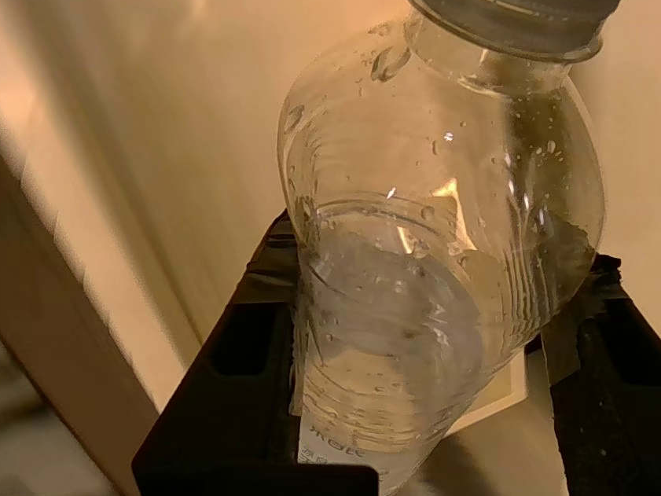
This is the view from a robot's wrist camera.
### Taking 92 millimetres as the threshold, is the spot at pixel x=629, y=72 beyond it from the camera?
yes

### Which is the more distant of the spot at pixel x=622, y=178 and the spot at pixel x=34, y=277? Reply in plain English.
The spot at pixel x=34, y=277, by depth.

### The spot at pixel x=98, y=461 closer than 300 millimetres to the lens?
no

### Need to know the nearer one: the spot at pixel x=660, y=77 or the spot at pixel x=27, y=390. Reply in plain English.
The spot at pixel x=660, y=77.

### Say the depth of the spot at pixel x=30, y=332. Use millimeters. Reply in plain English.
The spot at pixel x=30, y=332 sits about 618 millimetres away.

